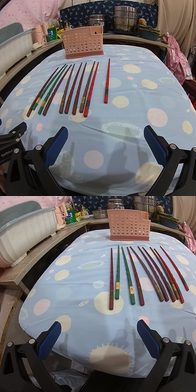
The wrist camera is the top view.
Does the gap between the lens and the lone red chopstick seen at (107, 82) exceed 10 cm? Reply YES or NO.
YES
